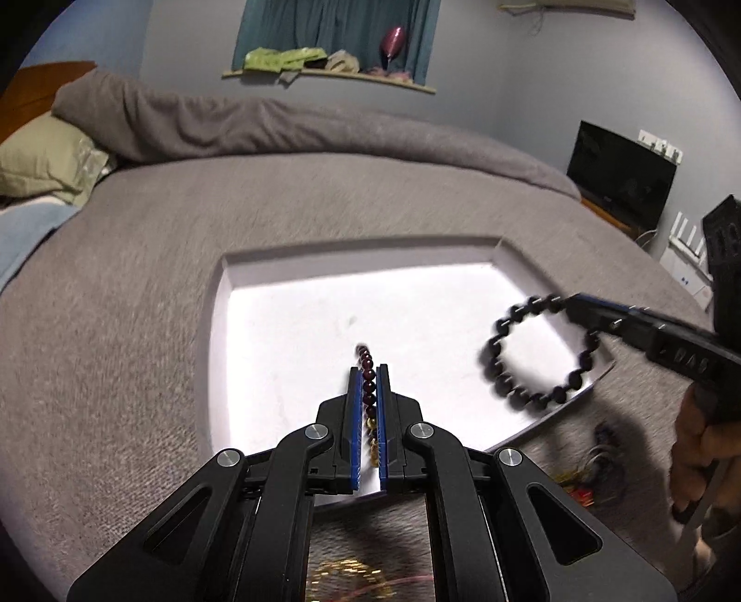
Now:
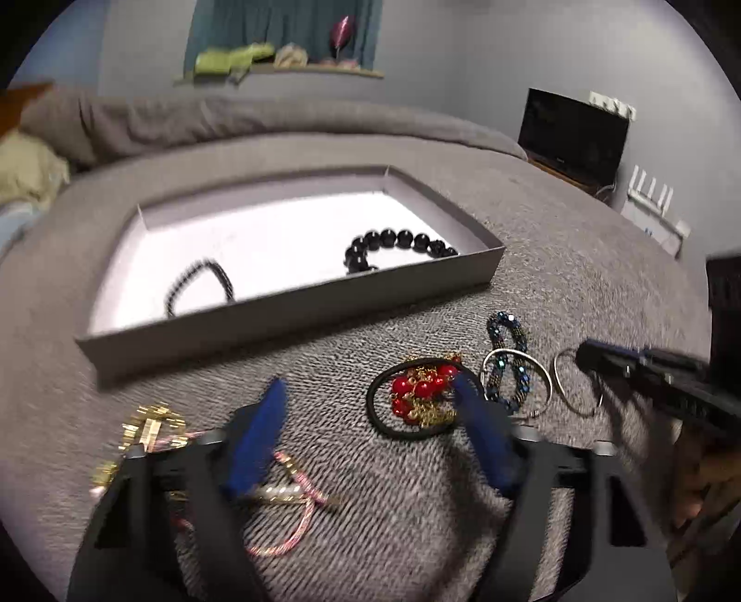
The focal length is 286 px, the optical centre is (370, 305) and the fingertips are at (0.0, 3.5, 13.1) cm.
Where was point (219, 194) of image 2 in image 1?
[317, 255]
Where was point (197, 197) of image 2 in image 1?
[292, 255]
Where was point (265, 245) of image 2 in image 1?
[397, 337]
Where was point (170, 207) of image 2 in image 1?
[260, 263]
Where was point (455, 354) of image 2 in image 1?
[577, 470]
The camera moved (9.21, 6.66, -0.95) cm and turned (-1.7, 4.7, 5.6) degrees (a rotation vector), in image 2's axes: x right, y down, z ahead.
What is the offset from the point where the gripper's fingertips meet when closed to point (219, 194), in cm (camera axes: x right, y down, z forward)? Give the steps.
Same point in image 1: (317, 255)
Lens distortion: too large to triangulate
Depth ~ 24.2 cm
Right of the camera ~ -15.2 cm
Down from the camera ~ -11.1 cm
From the fingertips = (right, down, depth) - fingertips = (-15.2, -11.1, 24.2) - (0.0, 3.5, 13.1) = (-15.2, -14.6, 11.1) cm
Would the fingertips close on that exact spot? no
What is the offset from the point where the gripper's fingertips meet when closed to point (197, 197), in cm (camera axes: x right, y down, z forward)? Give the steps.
Same point in image 1: (292, 255)
Lens distortion: too large to triangulate
Depth ~ 23.1 cm
Right of the camera ~ -17.2 cm
Down from the camera ~ -10.8 cm
From the fingertips = (right, down, depth) - fingertips = (-17.2, -10.8, 23.1) - (0.0, 3.5, 13.1) = (-17.2, -14.3, 10.0) cm
Would the fingertips close on that exact spot? no
